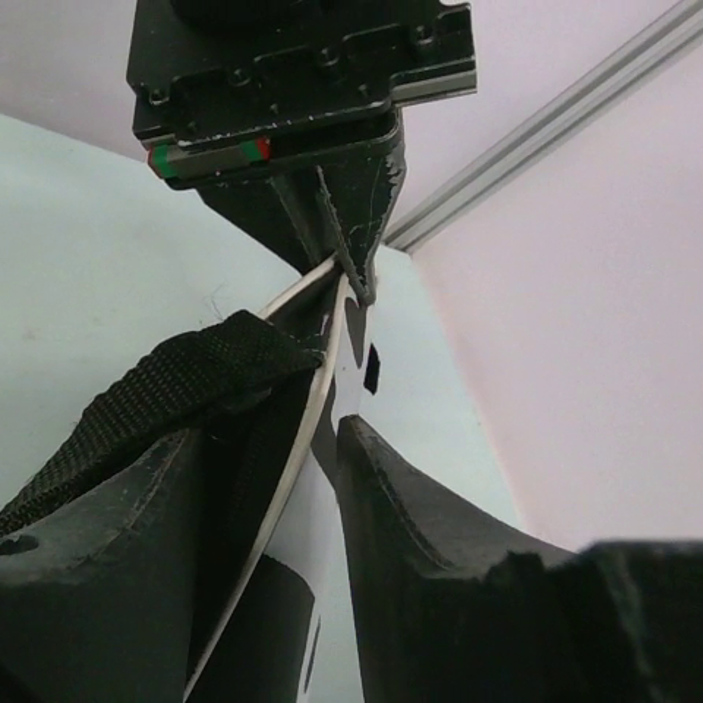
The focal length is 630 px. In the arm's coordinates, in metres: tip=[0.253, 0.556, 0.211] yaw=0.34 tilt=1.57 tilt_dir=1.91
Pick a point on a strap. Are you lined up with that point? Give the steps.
Strap: at (213, 369)
Where the gripper would land if it went straight down: (268, 428)
Gap right in the image ≈ -0.018 m
Gap up in the image ≈ 0.007 m
Image right, in the arm's axes = (cos(yaw), sin(yaw)) = (cos(0.34), sin(0.34)) = (0.943, 0.333)
Image up, in the arm's axes = (-sin(yaw), cos(yaw)) = (-0.333, 0.943)
Move = gap right · image right + gap up · image up = -0.018 · (0.943, 0.333) + 0.007 · (-0.333, 0.943) = (-0.019, 0.001) m
New position = tip + move = (0.253, 0.556) + (-0.019, 0.001) = (0.234, 0.557) m
Distance to move = √((-0.019)² + 0.001²) = 0.019 m
Lined up (within 0.02 m)? 0.019 < 0.02, so yes
